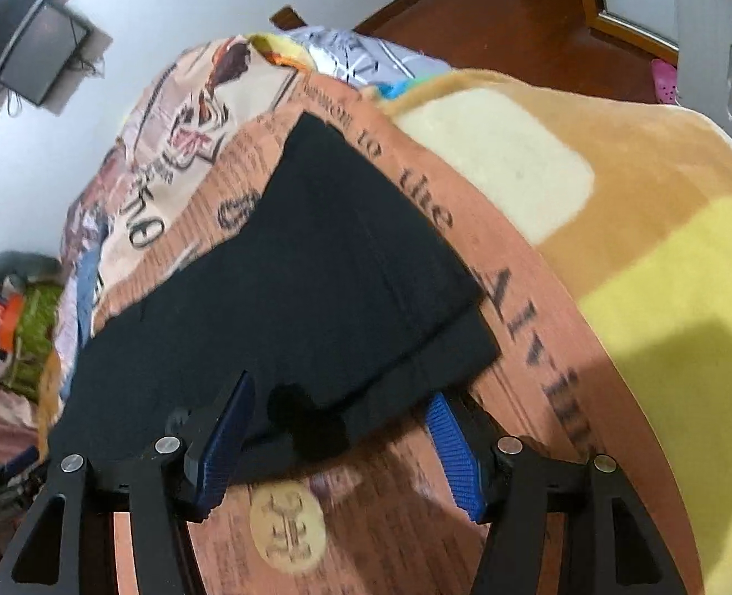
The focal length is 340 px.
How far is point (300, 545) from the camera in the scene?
0.109 metres

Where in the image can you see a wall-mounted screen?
(8,54)

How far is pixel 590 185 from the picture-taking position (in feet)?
0.341

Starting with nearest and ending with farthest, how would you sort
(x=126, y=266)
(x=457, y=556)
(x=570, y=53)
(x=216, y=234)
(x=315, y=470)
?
1. (x=457, y=556)
2. (x=315, y=470)
3. (x=216, y=234)
4. (x=126, y=266)
5. (x=570, y=53)

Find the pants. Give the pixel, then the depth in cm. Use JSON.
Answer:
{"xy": [335, 282], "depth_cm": 14.6}

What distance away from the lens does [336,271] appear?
0.149 m

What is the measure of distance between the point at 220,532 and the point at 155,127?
0.686m

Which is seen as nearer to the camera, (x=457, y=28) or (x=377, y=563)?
(x=377, y=563)

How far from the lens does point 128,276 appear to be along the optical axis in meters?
0.343

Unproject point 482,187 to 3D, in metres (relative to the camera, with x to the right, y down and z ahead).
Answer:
(0.048, -0.044, 0.130)

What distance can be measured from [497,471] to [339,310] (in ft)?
0.293

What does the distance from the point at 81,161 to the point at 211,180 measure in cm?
145.8

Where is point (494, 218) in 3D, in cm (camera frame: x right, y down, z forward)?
(4.9, -2.9, 12.1)

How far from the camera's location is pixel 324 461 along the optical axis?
0.413ft

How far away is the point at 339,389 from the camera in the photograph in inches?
4.94

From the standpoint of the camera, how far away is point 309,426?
0.126 meters

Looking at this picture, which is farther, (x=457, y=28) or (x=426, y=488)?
(x=457, y=28)

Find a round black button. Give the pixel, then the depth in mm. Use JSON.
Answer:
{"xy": [291, 399], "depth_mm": 134}

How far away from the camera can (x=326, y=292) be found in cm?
14.7

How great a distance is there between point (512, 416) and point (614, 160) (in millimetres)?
105
